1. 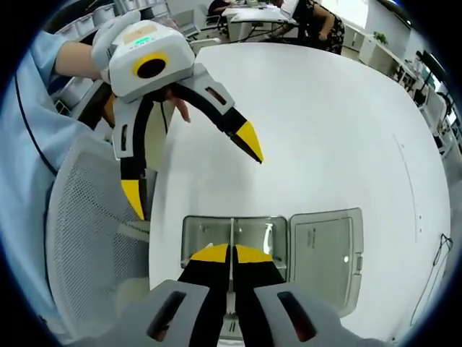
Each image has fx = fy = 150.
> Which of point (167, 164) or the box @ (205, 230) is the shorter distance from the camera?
The box @ (205, 230)
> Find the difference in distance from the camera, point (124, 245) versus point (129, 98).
10.2 cm
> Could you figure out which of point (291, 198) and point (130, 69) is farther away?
Point (291, 198)
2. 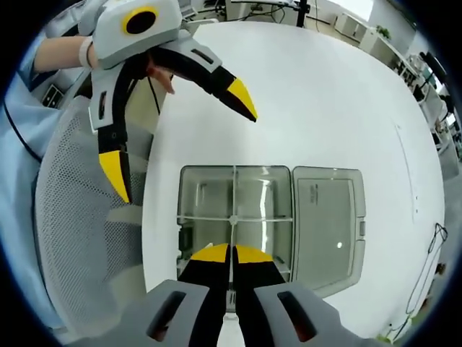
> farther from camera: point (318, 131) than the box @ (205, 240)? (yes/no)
Yes
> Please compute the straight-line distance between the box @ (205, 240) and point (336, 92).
36.7 cm
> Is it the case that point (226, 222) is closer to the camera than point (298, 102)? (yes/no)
Yes
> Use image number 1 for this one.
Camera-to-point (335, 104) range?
26.0 cm
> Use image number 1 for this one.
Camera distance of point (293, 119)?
25.2 cm
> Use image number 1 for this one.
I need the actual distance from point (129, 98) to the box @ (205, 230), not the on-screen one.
15.7 cm
